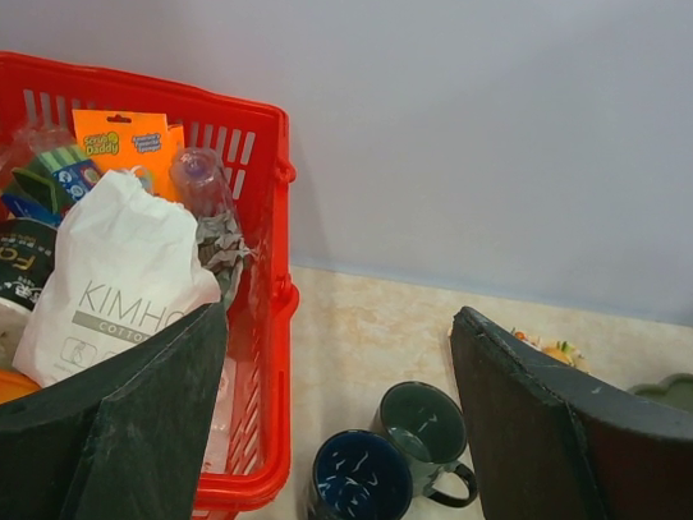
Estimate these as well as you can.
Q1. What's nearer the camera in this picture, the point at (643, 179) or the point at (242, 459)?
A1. the point at (242, 459)

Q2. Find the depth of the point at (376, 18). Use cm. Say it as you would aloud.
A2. fifty-four centimetres

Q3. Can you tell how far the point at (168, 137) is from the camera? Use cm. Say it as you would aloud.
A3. fifty-one centimetres

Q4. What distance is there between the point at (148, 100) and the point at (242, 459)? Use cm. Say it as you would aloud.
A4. forty-one centimetres

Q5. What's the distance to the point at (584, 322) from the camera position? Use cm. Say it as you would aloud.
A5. eighty-three centimetres

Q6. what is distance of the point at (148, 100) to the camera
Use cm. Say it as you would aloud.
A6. fifty-four centimetres

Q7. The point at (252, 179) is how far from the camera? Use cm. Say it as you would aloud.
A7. sixty centimetres

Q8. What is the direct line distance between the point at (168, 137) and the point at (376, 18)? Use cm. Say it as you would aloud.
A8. twenty-six centimetres

